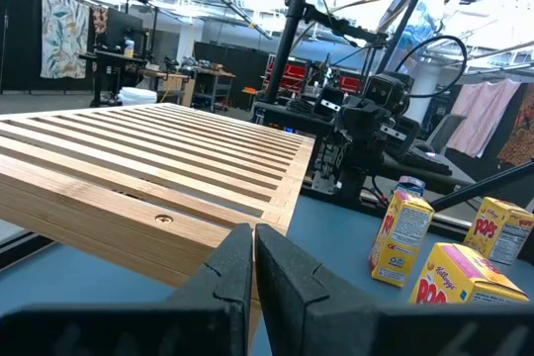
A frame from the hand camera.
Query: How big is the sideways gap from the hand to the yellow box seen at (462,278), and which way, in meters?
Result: 0.190 m to the right
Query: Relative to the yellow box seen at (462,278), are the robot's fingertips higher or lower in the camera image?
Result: higher
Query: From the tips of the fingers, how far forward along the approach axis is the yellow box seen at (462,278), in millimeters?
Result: 127 mm
